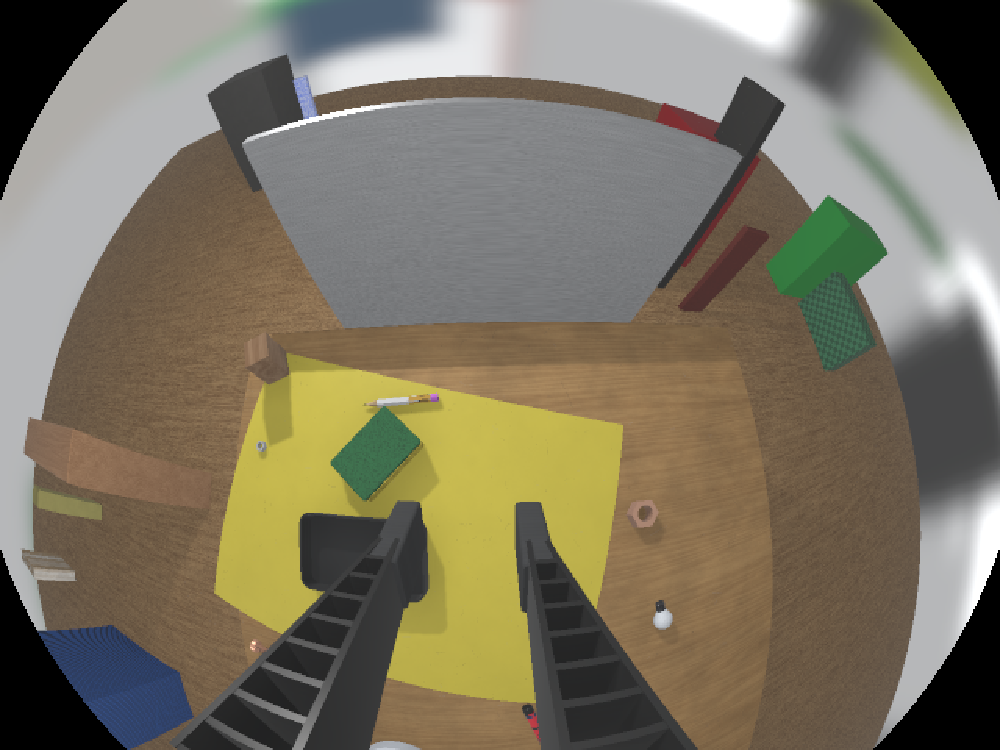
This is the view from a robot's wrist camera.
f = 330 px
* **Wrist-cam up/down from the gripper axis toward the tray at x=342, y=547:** Down
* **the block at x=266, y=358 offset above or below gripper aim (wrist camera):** Up: 4 centimeters
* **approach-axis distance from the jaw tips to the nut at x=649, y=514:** 21 centimeters
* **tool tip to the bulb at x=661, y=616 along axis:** 14 centimeters
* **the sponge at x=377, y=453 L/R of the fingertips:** Left
